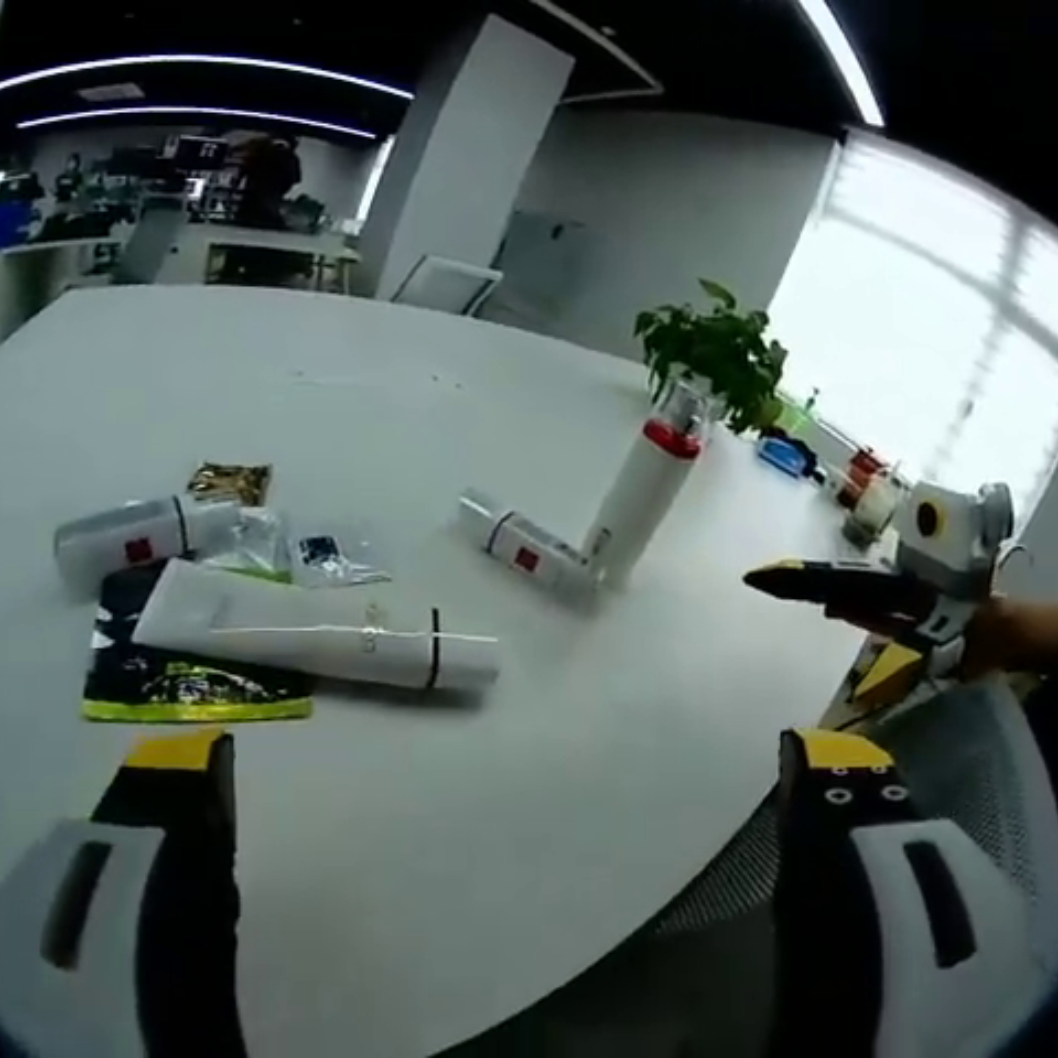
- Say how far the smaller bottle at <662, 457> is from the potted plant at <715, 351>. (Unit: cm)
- about 72.0 cm
